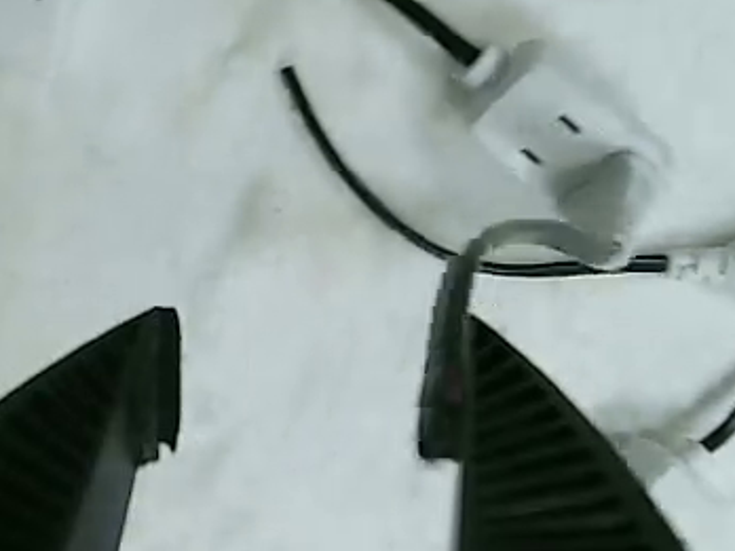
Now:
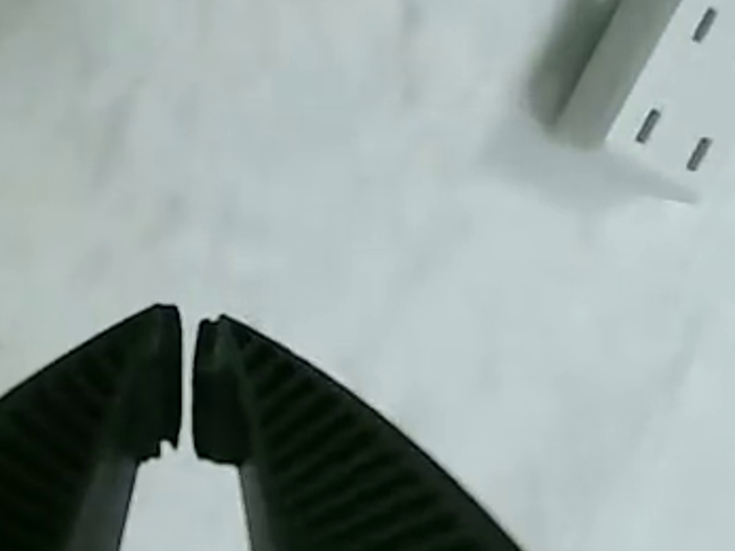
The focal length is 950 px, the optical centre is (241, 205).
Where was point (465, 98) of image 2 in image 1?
hidden
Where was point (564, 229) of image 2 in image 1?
out of view
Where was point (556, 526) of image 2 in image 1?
out of view
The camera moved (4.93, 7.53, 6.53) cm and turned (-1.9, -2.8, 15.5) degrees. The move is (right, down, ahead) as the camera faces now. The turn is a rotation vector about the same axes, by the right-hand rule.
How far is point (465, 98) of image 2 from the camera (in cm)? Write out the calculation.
Match in image 1: hidden, so can't triangulate
Depth by eye ~ 20.4 cm
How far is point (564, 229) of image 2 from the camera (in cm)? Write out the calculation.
Match in image 1: out of view, so can't triangulate
Depth by eye ~ 21.0 cm
